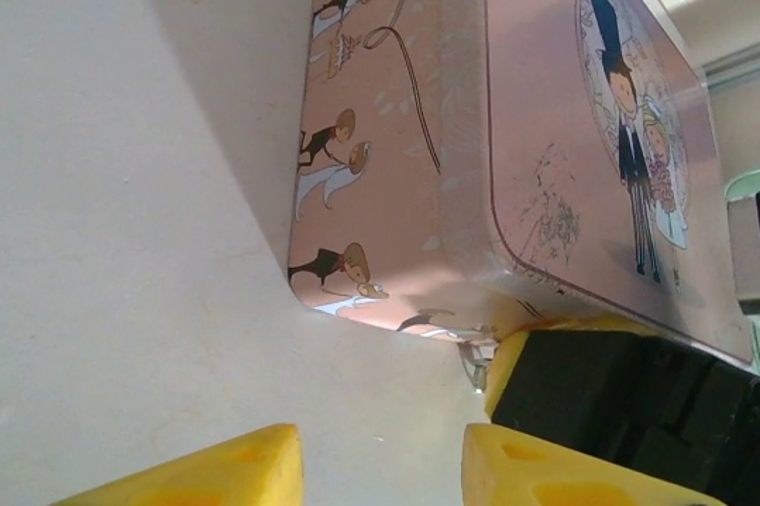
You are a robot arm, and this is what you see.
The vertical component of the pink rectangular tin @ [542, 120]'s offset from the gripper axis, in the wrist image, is three centimetres up.
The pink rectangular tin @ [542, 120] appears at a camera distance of seventeen centimetres.
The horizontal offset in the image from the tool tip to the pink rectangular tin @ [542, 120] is five centimetres to the right.
